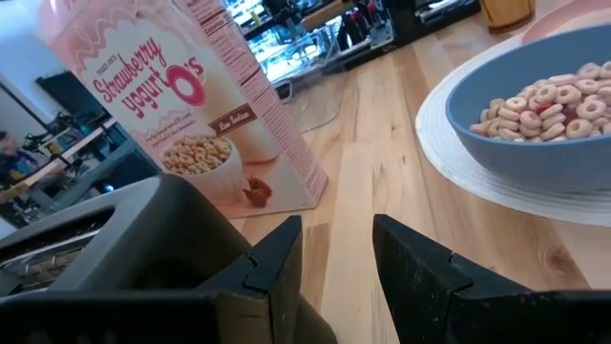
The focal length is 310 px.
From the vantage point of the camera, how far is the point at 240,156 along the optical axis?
0.36 meters

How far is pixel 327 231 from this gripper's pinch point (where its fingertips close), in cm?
22.9

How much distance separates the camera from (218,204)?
434 mm

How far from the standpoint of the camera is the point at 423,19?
2.106 ft

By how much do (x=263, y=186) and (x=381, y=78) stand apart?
0.33 m

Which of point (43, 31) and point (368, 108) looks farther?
point (368, 108)

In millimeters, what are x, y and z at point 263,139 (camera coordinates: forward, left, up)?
(332, 48, 38)

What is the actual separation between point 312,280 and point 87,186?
158.32 inches

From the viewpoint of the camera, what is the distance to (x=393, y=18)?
63.5 centimetres

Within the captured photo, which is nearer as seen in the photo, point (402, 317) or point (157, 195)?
point (402, 317)

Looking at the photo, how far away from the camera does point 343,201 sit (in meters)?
0.36

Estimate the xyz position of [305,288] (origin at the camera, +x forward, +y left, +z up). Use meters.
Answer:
(0.293, 0.003, -0.106)

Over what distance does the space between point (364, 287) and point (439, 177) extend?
0.14 meters

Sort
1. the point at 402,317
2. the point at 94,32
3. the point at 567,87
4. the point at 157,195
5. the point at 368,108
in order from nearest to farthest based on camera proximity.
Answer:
the point at 402,317 → the point at 157,195 → the point at 567,87 → the point at 94,32 → the point at 368,108

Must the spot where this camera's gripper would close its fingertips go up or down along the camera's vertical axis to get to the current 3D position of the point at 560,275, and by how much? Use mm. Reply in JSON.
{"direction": "down", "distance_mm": 46}

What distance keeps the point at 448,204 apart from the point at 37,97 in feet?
18.01

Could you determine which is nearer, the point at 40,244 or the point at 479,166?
the point at 40,244

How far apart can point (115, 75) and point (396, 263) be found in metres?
0.35

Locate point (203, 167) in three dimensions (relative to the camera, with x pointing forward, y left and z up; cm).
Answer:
(38.9, 13.1, 1.0)

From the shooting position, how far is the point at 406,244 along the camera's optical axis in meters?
0.08

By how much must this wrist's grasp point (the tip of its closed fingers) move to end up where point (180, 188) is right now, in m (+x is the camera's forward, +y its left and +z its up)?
(0.031, 0.068, 0.013)

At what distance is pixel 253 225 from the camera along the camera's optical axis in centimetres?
41.4

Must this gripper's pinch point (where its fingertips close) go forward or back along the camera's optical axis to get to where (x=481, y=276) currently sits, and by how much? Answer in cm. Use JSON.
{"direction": "back", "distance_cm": 4.7}

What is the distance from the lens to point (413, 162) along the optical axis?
34.8cm

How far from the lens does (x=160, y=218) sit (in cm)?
12.9

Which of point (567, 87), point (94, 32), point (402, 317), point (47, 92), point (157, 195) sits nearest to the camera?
point (402, 317)

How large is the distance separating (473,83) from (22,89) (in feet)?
18.05
